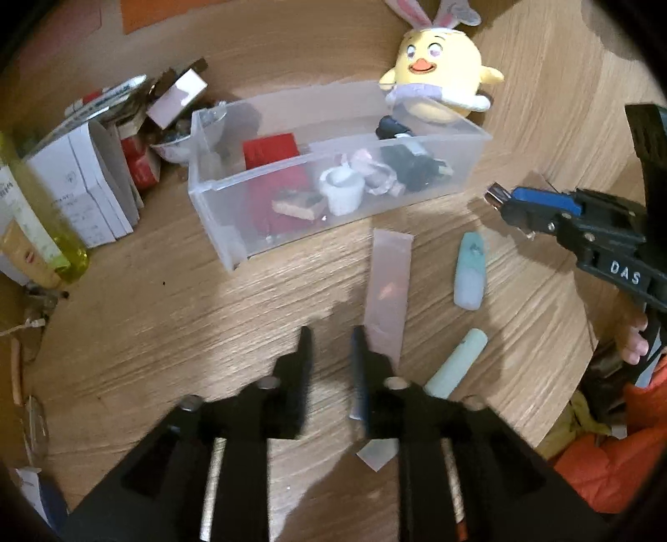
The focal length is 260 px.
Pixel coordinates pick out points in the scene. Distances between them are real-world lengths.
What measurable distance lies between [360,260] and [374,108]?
9.06 inches

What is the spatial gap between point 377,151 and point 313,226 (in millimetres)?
75

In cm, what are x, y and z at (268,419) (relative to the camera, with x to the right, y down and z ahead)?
(-2.0, 4.6, 6.8)

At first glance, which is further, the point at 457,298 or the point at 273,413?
the point at 457,298

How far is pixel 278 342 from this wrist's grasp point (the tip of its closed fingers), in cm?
4.4

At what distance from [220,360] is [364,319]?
0.321 feet

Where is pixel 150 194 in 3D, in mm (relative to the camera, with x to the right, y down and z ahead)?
(-224, -93, 246)

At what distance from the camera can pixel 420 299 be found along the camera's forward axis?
0.569 feet

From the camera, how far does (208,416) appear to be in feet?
0.21

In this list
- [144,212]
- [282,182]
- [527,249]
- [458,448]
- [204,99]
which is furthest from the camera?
[204,99]

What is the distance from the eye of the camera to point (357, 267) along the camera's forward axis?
0.621 ft

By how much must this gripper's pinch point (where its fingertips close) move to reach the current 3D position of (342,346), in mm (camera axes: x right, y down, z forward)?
(6, 13, 24)

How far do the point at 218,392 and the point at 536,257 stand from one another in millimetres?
297

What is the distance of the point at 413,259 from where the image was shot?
194 mm

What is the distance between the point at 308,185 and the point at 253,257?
0.07 metres

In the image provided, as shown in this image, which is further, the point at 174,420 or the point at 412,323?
the point at 412,323

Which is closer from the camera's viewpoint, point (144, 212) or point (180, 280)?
point (180, 280)

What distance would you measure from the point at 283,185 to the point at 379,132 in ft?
0.57

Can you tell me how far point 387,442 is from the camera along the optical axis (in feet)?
0.38

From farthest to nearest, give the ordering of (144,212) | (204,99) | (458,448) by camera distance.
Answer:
(204,99), (144,212), (458,448)

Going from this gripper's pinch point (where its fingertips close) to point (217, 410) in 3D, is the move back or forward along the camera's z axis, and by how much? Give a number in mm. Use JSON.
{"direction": "back", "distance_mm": 62}

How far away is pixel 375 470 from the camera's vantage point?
109mm

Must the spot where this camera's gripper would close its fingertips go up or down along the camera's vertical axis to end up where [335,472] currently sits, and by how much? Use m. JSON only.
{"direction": "down", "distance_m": 0.077}

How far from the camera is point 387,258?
0.19m

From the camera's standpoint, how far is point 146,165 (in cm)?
21.4

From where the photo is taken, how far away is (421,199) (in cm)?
23.1

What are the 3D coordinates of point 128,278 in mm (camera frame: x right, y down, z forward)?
(-187, 8, 178)
